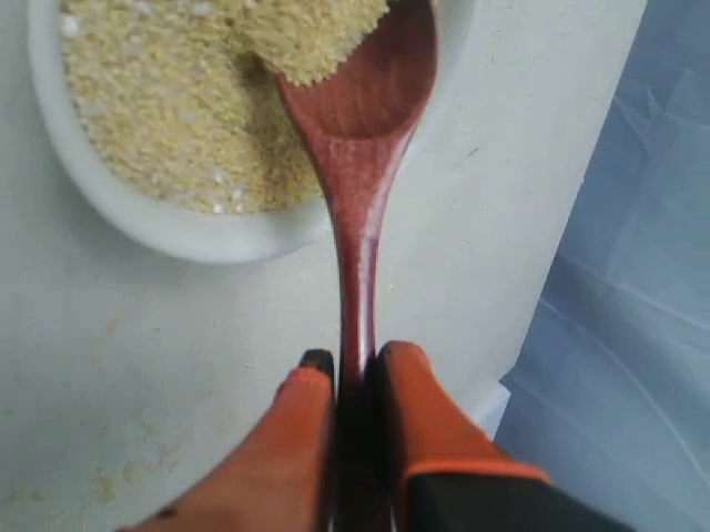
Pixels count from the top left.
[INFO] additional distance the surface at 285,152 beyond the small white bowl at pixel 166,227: 0.026 m
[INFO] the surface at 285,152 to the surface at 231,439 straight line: 0.216 m
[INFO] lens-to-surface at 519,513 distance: 0.061 m
